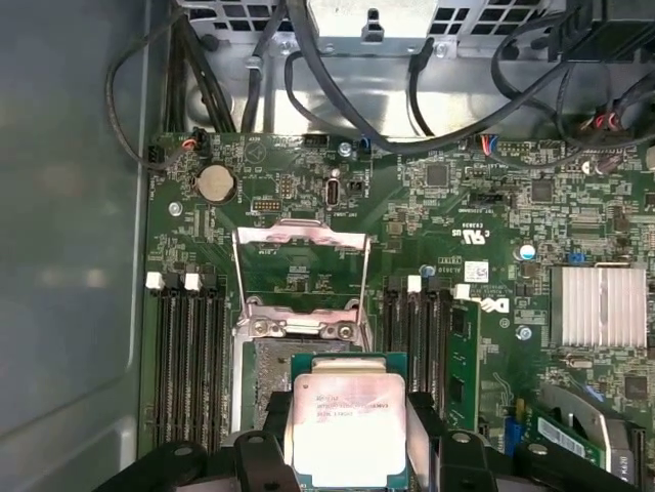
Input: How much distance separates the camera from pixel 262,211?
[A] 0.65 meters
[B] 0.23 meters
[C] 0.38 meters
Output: B
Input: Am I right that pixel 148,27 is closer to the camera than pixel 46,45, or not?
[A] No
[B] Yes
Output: A
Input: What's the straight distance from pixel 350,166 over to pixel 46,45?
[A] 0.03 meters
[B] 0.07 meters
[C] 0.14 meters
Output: C
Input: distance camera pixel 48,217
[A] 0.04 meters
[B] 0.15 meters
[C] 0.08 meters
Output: B
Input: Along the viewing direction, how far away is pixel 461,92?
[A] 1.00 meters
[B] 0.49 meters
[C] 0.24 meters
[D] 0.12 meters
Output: C
